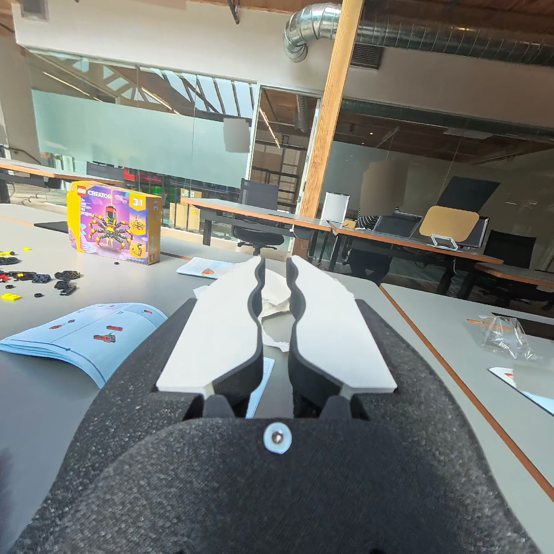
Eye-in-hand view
What is the depth value of the point at (243, 251)?
The point at (243, 251) sits 3.66m from the camera.
Could you check if the point at (190, 39) is closer to the camera than 6m? (yes/no)
Yes.
Which is nearer to the camera, would you say: the point at (544, 70) or the point at (22, 467)?
Of the point at (22, 467) and the point at (544, 70), the one nearer the lens is the point at (22, 467).
How far into the scene is the point at (5, 90), counting from the camera?
The point at (5, 90) is at a depth of 4.00m.
